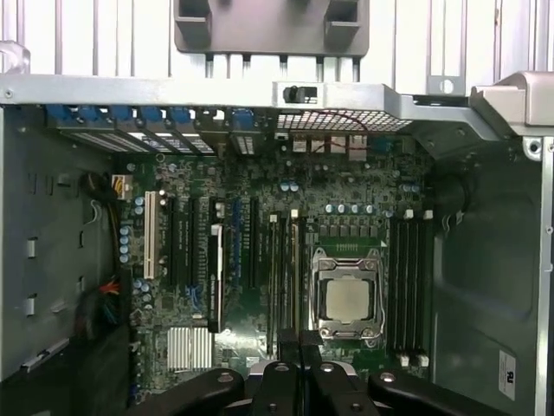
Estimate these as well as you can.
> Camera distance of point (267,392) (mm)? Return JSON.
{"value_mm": 100}
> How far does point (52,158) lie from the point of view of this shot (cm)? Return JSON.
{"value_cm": 24}
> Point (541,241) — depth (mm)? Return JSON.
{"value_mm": 208}
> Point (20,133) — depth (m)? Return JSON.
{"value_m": 0.21}
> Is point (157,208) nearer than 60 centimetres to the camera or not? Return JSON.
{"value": true}
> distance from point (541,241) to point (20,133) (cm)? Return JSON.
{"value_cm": 33}
